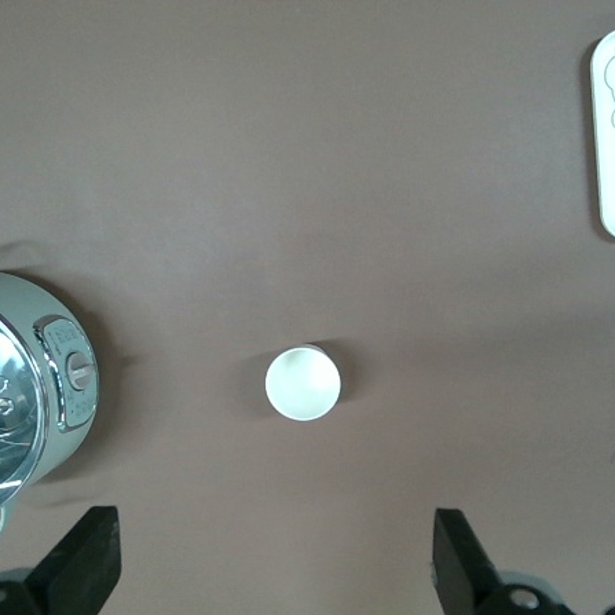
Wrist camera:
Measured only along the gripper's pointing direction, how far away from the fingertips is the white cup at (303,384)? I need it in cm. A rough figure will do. ~40cm.
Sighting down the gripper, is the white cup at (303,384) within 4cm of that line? Yes.
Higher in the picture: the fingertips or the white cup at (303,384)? The white cup at (303,384).
